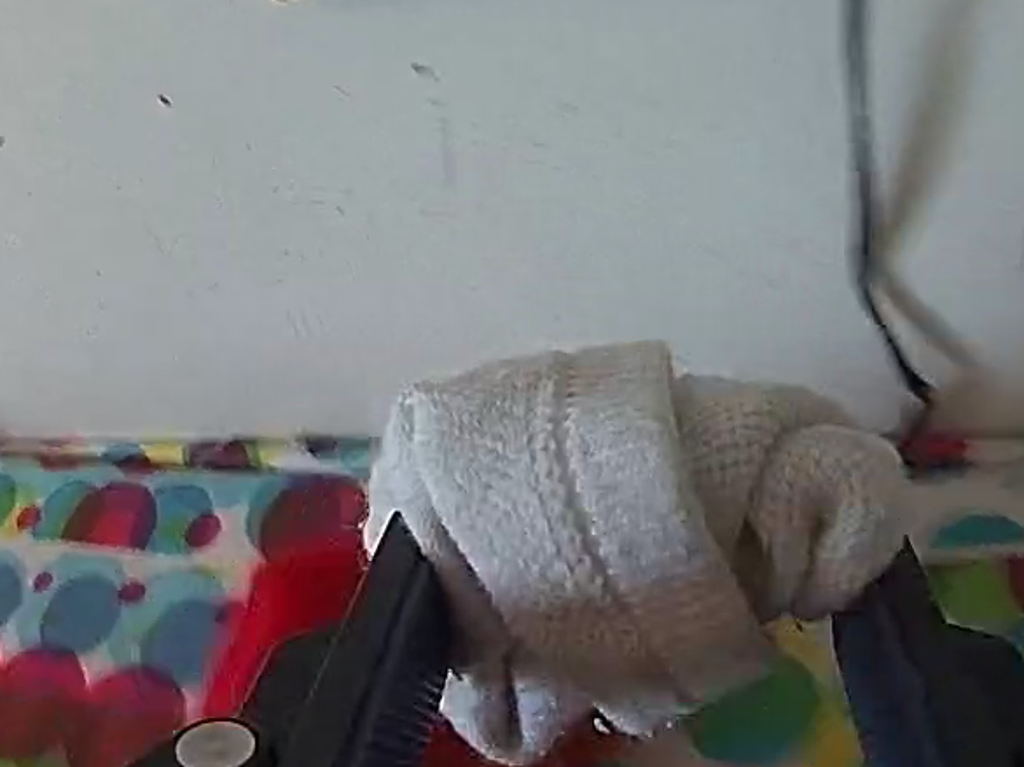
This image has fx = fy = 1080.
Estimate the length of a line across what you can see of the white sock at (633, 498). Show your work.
Real span ≈ 3.8 cm
Opposite edges: (589, 348), (696, 706)
Apparent span = √((696 - 589)² + (706 - 348)²) = 374 px
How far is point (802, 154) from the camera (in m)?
0.178
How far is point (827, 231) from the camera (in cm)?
18.8
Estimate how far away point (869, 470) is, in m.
0.103
